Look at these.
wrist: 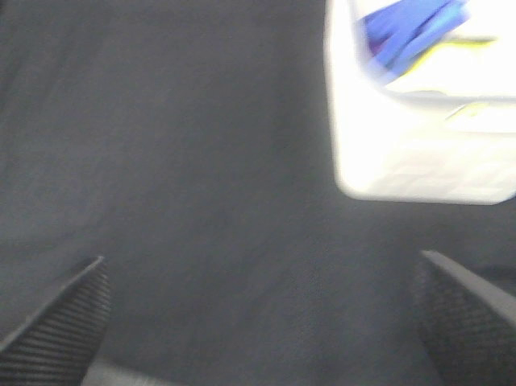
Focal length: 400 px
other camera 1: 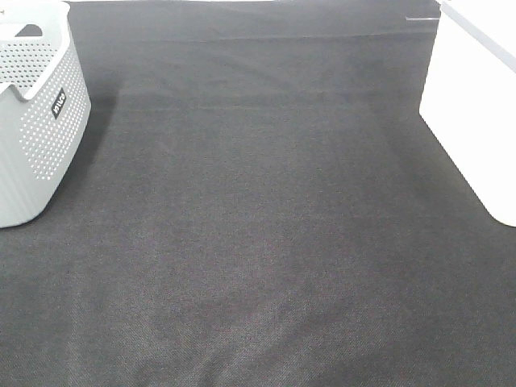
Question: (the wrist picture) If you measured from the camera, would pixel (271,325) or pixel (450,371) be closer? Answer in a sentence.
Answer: Weighing pixel (271,325) against pixel (450,371) for camera distance, the nearer is pixel (450,371).

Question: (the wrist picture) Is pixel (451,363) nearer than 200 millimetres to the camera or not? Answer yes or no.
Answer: Yes

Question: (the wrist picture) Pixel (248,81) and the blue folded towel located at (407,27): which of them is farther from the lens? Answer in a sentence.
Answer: Between pixel (248,81) and the blue folded towel located at (407,27), the more distant from the lens is pixel (248,81).

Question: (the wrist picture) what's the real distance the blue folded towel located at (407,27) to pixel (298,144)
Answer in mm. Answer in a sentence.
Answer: Measured in 3D, the distance from the blue folded towel located at (407,27) to pixel (298,144) is 190 millimetres.

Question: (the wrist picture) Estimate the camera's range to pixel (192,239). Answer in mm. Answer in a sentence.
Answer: Looking through the camera, pixel (192,239) is about 449 millimetres away.

